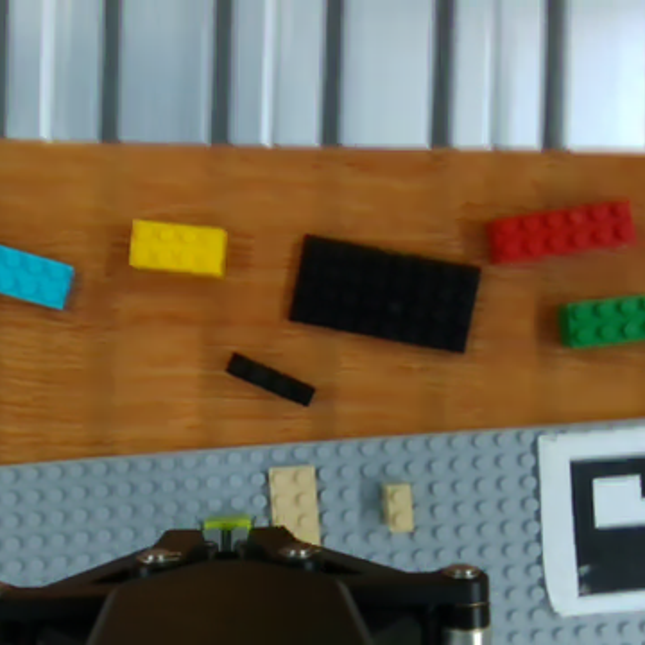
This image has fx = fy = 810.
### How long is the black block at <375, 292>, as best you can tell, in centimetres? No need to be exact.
6 centimetres

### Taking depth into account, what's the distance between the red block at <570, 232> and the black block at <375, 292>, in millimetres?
69 millimetres

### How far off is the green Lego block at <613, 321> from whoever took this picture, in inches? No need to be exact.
11 inches

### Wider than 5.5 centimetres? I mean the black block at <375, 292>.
no

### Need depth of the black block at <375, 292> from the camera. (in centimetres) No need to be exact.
28 centimetres

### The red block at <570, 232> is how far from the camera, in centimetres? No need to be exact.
28 centimetres

